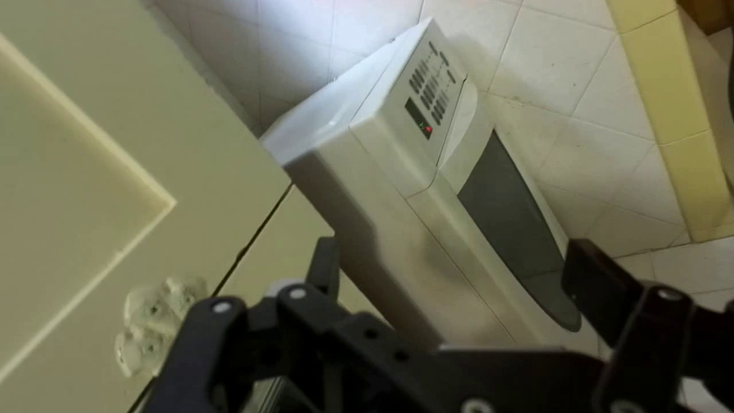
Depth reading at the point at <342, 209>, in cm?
Approximately 38.6 cm.

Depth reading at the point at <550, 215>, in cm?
Approximately 59.1 cm.

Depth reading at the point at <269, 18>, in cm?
Approximately 57.2 cm.

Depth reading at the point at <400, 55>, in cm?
Approximately 43.2 cm.

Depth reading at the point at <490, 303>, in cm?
Approximately 40.9 cm.

